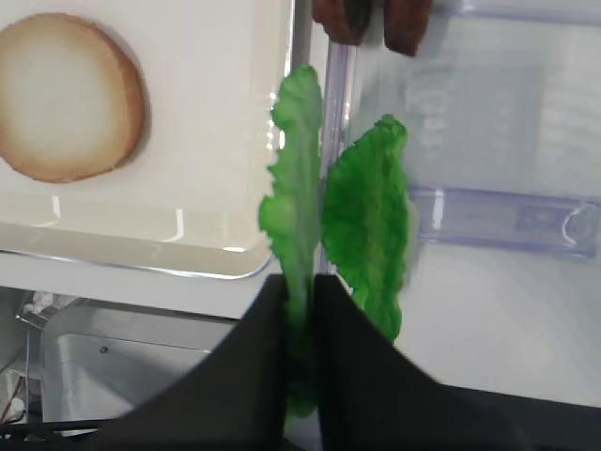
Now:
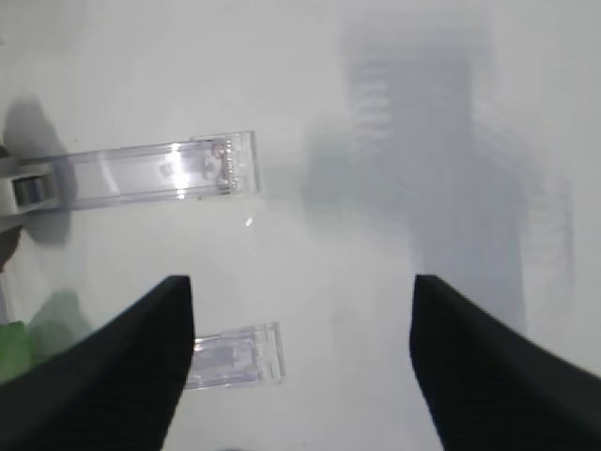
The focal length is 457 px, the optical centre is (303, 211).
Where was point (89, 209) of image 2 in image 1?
[474, 19]
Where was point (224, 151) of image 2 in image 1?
out of view
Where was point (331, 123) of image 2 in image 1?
out of view
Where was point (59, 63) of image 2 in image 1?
out of view
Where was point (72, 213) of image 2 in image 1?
[453, 21]
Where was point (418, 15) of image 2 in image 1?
out of view
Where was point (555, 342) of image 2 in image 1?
out of view
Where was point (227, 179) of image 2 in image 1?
out of view
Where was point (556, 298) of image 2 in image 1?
out of view
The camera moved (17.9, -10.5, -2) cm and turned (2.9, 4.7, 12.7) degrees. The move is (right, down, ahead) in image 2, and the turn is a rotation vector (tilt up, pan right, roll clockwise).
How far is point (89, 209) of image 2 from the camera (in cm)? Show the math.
Match in image 1: (474, 19)
Lens distortion: small
Without the rotation = (474, 19) rotated by (-2.9, -4.7, -12.7) degrees = (388, 22)
Parallax in x = 388 − 89 = 299 px
Pixels from centre = 388 − 303 = 85 px
Depth = (focal length × move right − pixels from centre × move ahead) ÷ parallax = (457 × 17.9 − 85 × (-2)) ÷ 299 = (8180.3 − (-170)) ÷ 299 = 8350.3 ÷ 299 = 27.9 cm
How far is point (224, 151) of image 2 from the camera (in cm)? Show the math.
Match in image 1: out of view, so can't triangulate
Depth ≈ 27.6 cm
